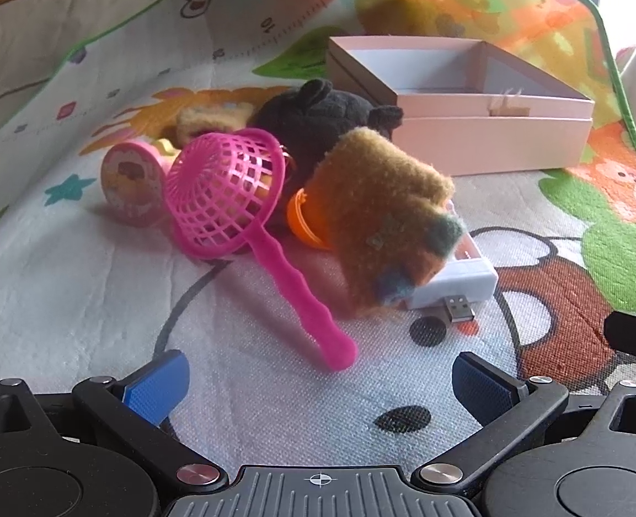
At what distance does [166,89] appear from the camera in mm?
465

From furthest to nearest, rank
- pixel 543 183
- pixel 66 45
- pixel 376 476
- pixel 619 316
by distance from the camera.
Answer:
pixel 66 45 → pixel 543 183 → pixel 619 316 → pixel 376 476

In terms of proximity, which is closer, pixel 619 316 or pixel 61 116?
pixel 619 316

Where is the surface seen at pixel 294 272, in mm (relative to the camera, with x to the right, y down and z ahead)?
(-11, 7, 188)

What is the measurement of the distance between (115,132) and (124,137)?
2.9cm

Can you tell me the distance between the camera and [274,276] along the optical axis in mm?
193

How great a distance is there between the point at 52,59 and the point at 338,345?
1.183 m

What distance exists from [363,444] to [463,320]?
8.2 centimetres

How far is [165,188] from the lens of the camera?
216 millimetres

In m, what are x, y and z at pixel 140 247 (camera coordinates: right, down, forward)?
(-0.106, -0.006, 0.230)

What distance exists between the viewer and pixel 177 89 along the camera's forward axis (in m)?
0.454

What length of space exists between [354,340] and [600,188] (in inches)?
11.26

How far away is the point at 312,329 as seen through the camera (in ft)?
0.578

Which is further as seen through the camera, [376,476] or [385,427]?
[385,427]

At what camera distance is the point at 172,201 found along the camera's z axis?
21.1 centimetres

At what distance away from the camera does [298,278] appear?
186 millimetres

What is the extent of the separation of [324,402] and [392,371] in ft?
0.108

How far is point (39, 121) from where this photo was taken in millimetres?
600

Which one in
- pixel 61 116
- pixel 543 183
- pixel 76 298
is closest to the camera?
pixel 76 298

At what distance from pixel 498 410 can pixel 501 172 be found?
0.855ft

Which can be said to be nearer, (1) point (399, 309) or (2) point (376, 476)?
(2) point (376, 476)

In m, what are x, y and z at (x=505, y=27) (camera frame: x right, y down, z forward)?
(0.247, -0.303, 0.440)

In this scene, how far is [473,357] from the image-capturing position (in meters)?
0.122
